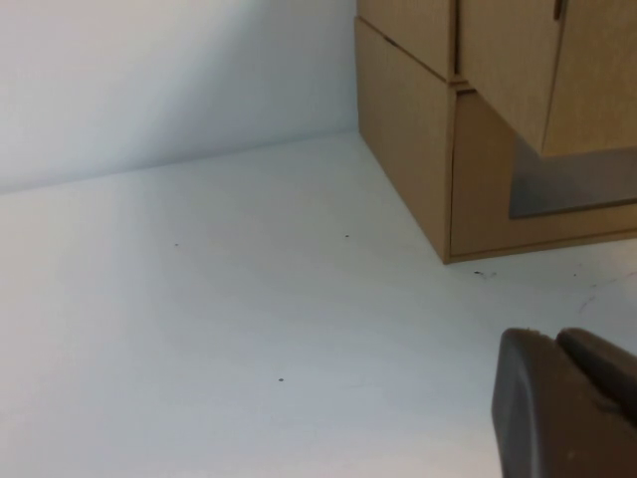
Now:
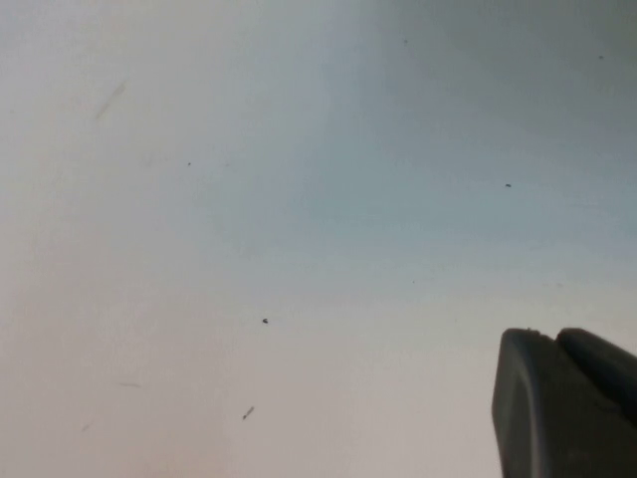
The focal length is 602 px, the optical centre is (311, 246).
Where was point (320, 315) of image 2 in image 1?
out of view
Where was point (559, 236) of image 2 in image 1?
[311, 428]
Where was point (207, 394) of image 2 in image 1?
out of view
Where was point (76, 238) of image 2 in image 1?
out of view
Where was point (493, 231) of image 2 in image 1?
[251, 437]
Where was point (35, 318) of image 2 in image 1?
out of view
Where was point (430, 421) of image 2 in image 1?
out of view
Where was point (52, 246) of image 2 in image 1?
out of view
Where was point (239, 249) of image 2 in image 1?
out of view
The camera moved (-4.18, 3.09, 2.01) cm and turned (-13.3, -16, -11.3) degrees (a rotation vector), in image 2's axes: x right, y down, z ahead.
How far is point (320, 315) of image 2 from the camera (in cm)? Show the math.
Match in image 1: out of view, so can't triangulate
Depth ≈ 28.0 cm
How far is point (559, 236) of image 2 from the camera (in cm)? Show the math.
Match in image 1: (311, 428)
Lens distortion: small
With the camera's turn undone = (311, 428) rotated by (13.3, 16, 11.3) degrees = (457, 300)
Disparity in x = 457 - 559 = -102 px
Pixels from centre = 457 - 311 = 146 px
Depth = (focal length * move right - pixels from centre * move ahead) / disparity = (602 * (-4.18) - 146 * 2.01) / (-102) = (-2516.36 - 293.46) / (-102) = -2809.82 / (-102) = 27.5 cm
